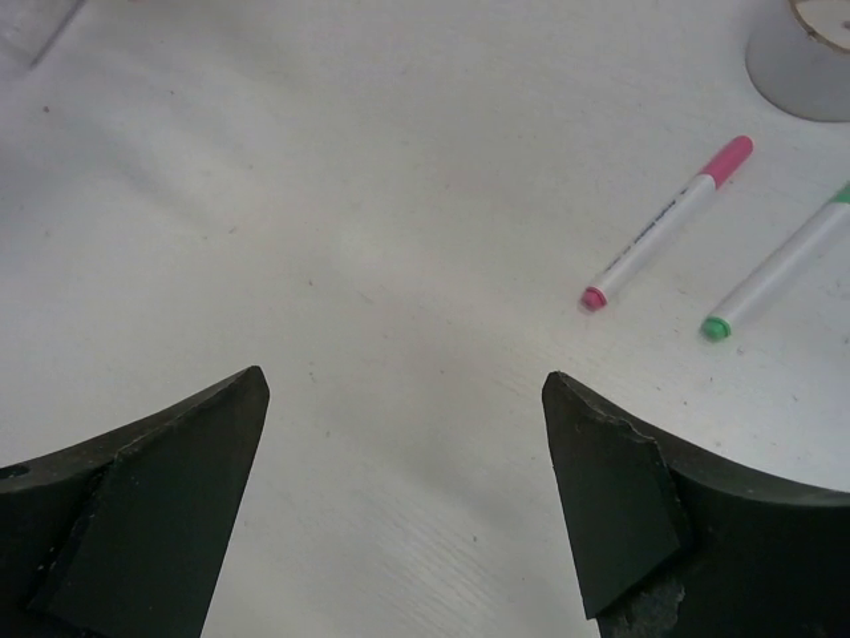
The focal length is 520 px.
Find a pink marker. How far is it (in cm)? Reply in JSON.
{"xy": [695, 196], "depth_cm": 26.9}
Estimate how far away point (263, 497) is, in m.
0.28
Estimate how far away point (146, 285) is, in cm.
33.3
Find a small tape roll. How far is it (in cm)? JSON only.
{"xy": [798, 49], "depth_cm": 25.2}
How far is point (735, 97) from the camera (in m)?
0.29
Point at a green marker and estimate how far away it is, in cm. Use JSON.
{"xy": [828, 225], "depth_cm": 26.0}
